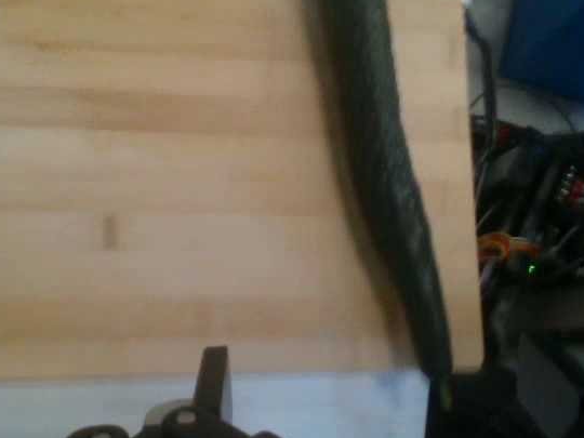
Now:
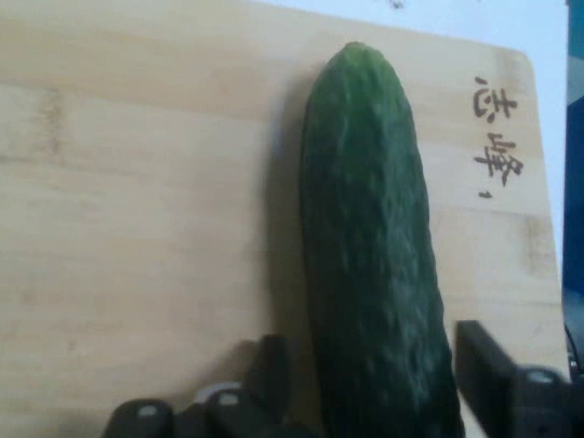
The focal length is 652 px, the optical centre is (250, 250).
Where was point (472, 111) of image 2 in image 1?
out of view
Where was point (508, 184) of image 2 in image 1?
out of view
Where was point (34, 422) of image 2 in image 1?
[184, 20]
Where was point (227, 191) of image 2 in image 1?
out of view
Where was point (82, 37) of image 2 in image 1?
out of view
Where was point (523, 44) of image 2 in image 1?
out of view
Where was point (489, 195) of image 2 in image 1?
out of view
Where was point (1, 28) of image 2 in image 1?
out of view
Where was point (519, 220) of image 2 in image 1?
out of view
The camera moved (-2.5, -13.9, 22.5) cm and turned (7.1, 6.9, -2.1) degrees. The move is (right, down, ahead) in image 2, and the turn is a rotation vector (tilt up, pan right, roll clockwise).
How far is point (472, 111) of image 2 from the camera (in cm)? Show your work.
Same point in image 1: out of view, so can't triangulate
Estimated depth ~ 24.7 cm
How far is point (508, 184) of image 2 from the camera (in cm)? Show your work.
Same point in image 1: out of view, so can't triangulate
Estimated depth ~ 24.4 cm
